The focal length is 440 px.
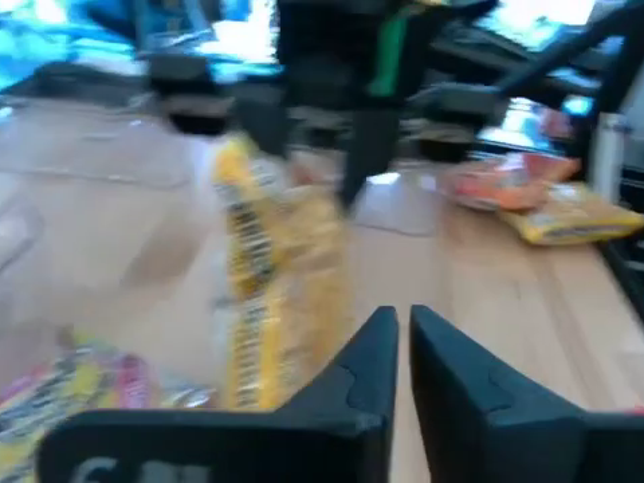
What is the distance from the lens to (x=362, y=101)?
237 mm

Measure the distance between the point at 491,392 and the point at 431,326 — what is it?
2.9 centimetres

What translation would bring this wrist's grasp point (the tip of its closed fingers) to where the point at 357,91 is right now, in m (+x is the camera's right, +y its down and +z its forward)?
(0.000, -0.101, 0.127)

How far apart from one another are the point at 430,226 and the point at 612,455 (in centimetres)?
45.5

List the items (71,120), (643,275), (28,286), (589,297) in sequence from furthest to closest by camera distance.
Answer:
1. (643,275)
2. (71,120)
3. (589,297)
4. (28,286)

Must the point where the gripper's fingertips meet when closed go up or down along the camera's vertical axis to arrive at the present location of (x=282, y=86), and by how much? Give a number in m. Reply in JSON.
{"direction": "up", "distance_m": 0.104}

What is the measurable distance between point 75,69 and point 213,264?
1.457 ft

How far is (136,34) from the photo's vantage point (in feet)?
6.787

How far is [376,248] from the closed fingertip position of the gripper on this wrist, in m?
0.329

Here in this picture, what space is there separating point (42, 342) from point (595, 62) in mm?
1002

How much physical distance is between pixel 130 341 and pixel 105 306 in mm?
42

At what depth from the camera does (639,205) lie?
23.17 inches

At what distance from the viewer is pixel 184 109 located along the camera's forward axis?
246 millimetres

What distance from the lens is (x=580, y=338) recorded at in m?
0.368

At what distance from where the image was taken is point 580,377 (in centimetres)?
33.5

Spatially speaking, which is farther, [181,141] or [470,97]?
[181,141]

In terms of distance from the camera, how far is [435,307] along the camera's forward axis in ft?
1.249

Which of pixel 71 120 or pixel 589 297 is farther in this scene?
pixel 71 120

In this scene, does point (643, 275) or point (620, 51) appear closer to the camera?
point (620, 51)

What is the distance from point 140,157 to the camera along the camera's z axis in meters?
0.512

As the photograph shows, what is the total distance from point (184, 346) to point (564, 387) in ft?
0.963

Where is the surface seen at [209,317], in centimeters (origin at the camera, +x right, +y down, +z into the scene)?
(-8.7, 5.9, 34.7)

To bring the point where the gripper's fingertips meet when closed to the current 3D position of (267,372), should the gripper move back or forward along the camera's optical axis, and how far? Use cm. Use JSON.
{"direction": "forward", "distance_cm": 5.4}

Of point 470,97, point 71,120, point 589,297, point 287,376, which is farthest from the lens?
point 71,120

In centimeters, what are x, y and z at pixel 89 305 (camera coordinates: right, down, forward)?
(-17.5, 4.8, 34.2)

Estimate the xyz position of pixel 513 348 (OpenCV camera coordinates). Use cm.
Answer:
(16.2, 9.0, 35.4)

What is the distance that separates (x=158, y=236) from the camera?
41.2cm
